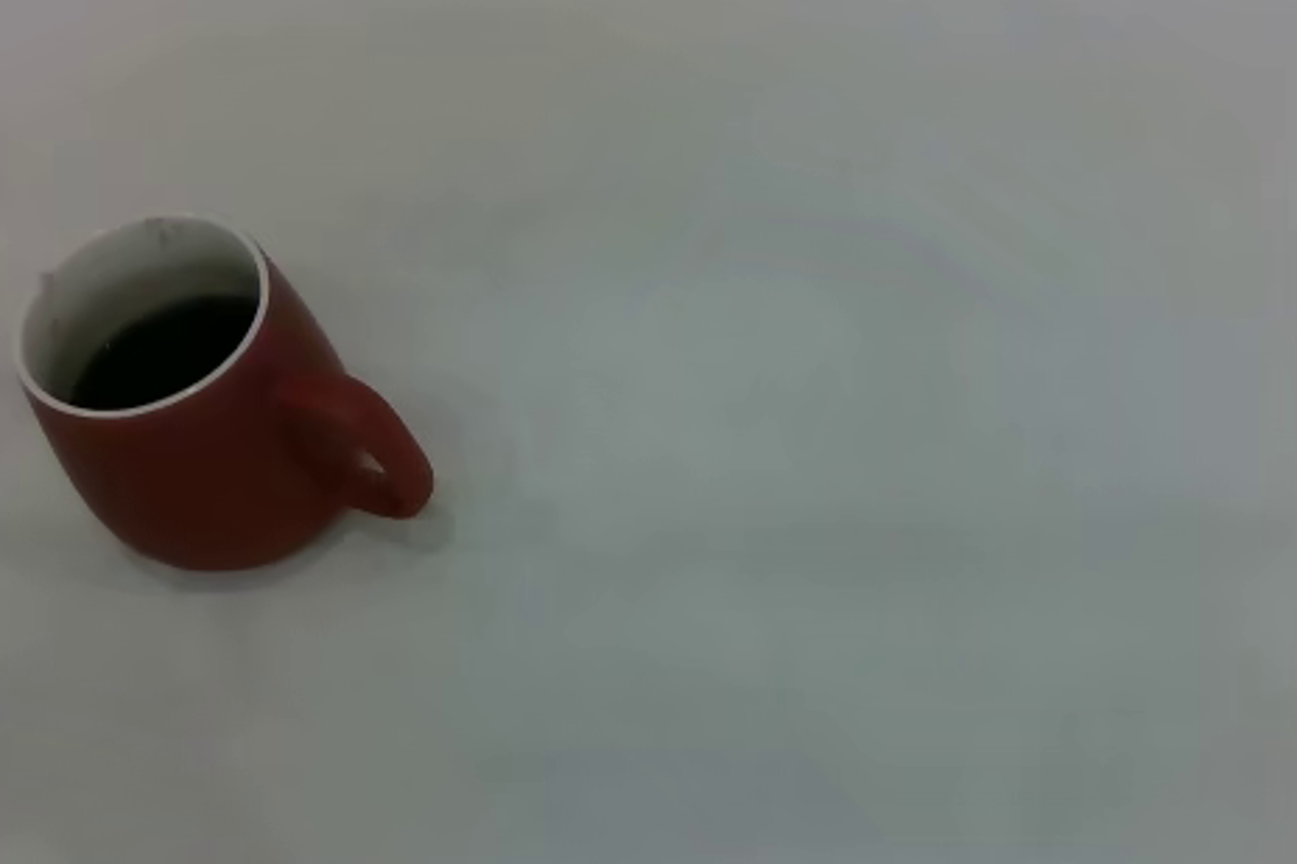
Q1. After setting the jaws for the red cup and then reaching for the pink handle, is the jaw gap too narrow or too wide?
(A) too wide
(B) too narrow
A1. (A)

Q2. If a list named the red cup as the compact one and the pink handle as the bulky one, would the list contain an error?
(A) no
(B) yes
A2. (B)

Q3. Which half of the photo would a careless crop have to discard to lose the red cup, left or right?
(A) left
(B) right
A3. (A)

